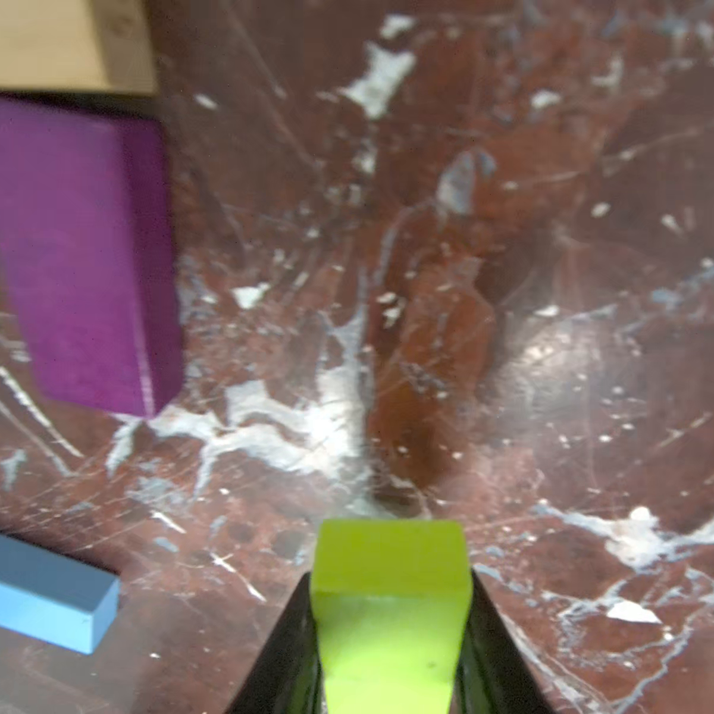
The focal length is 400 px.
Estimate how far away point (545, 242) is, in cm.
8.2
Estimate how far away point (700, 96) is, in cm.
6.8
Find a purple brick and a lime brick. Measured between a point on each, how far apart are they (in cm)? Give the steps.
Purple brick: pixel (76, 248), depth ≈ 7.8 cm
Lime brick: pixel (388, 617), depth ≈ 7.4 cm
Difference in the image plane ≈ 8.9 cm
Depth difference = 7.8 - 7.4 = 0.4 cm
Distance = sqrt(difference in the image plane^2 + depth difference^2) = sqrt(8.9^2 + 0.4^2) = 8.9 cm
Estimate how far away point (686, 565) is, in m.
0.12
